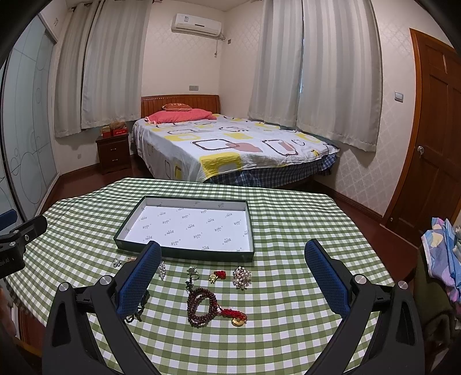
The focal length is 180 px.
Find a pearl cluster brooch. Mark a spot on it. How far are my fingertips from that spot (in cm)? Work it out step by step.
Where the fingertips would meet: pixel (234, 241), depth ≈ 12.9 cm
Pearl cluster brooch: pixel (241, 277), depth ≈ 31.4 cm
Ahead = object depth - fingertip depth = 31.4 - 12.9 = 18.5 cm
Right of the fingertips ≈ 1.5 cm
Down from the fingertips ≈ 12.5 cm
Straight-line distance = √(ahead² + right² + down²) = √(18.5² + 1.5² + 12.5²) = 22.4 cm
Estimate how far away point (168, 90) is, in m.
2.281
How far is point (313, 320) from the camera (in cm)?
23.2
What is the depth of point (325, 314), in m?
0.240
